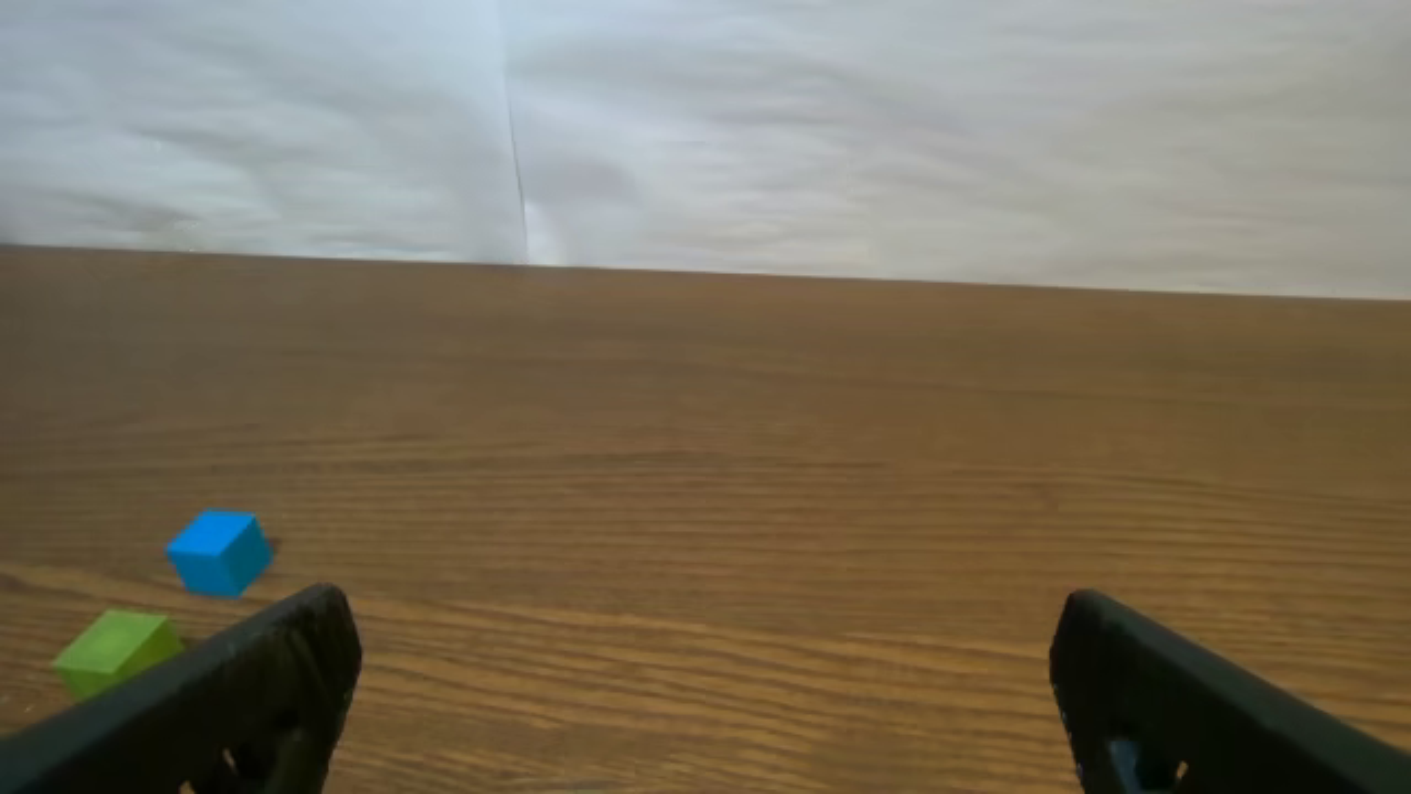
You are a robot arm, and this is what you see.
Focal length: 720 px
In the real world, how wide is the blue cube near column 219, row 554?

4.2 cm

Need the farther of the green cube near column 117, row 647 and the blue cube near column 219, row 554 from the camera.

the blue cube

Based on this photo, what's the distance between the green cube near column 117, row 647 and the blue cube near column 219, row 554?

5.3 cm

